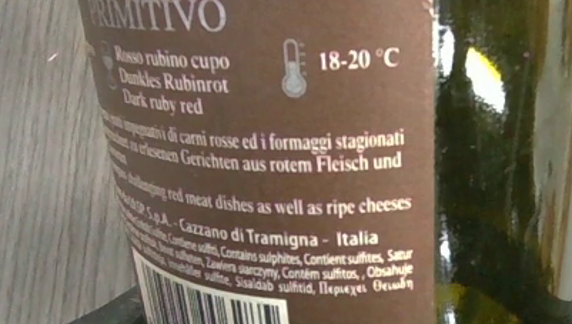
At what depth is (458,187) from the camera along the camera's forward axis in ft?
0.22

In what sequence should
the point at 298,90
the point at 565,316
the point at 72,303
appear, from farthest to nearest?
the point at 72,303
the point at 565,316
the point at 298,90

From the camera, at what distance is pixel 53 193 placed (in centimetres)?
20.9

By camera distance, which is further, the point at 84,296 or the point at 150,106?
the point at 84,296

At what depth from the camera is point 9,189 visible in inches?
8.15

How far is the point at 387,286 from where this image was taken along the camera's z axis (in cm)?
6.9

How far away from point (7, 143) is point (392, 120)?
0.17 m

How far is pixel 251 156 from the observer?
0.07 metres

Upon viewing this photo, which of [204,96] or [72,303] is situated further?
[72,303]

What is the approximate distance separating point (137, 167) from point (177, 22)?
0.067ft

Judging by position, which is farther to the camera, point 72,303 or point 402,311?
point 72,303

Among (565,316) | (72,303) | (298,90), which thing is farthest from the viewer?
(72,303)

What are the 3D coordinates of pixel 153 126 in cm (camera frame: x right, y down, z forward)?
(-1.4, -0.4, 7.2)

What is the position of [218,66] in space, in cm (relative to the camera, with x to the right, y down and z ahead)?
(-0.6, -1.0, 6.4)

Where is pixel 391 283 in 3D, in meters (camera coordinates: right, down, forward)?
(0.012, 0.014, 0.068)

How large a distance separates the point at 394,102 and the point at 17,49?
0.18 metres

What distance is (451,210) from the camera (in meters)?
0.07

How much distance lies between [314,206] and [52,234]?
0.533 ft

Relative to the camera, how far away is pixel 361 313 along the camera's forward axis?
0.07 meters

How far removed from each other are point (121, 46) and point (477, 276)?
48 millimetres

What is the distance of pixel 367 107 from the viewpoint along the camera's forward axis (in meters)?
0.06

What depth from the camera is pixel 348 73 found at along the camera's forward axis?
0.06 metres
